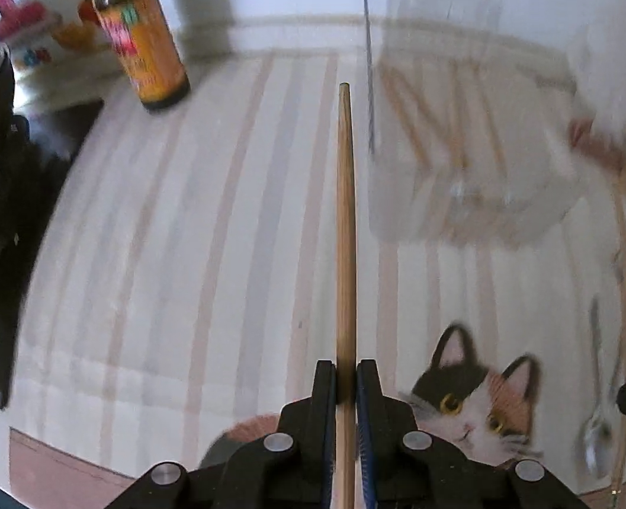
From where this photo was taken, how far away is the spot at pixel (224,330)? Report lengths in centimeters. Roughly is fine.
27
For this image, determine the depth of the spot at pixel (467,152). Report lengths in centimeters. Roughly is fine.
32
How far is the spot at pixel (423,71) from me, looking through this camera? Report lengths in centimeters. Roughly is fine.
37
Depth-wise, the spot at pixel (397,338) or the spot at pixel (90,41): which comes first?
spot at pixel (397,338)
distance from camera to the spot at pixel (193,225)? Report lengths in centimeters. Roughly is fine.
31
camera to the spot at pixel (557,134) distance pls
Report lengths in centimeters. Roughly is fine.
33
